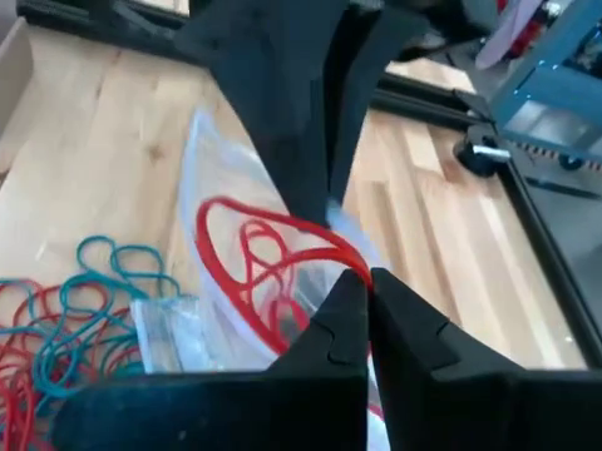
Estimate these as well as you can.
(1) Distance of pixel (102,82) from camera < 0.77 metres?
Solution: yes
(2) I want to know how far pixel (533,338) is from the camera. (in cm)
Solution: 39.0 centimetres
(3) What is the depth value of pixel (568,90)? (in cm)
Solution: 112.1 centimetres
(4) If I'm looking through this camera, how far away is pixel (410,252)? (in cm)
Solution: 41.2 centimetres
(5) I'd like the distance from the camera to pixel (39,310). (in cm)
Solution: 27.9 centimetres
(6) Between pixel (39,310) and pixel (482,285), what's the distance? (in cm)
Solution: 38.5 centimetres
